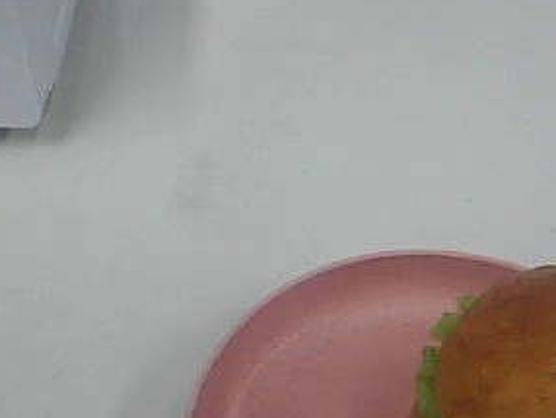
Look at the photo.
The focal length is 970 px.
Measured point to point, the surface at (x=354, y=383) and the surface at (x=479, y=278) are 7.5 cm apart.
The camera is separated from the surface at (x=245, y=242) by 48.7 cm.
A straight line from the surface at (x=533, y=240) to the surface at (x=317, y=12) would be 22.5 cm long.
The surface at (x=533, y=240) appears at a camera distance of 48.8 cm.
Relative to the camera, the surface at (x=518, y=57) sits at a depth of 59.7 cm.
Looking through the camera, the surface at (x=317, y=12) is about 63.1 cm away.
Along the camera's viewing axis, the surface at (x=354, y=383) is 41.8 cm out.
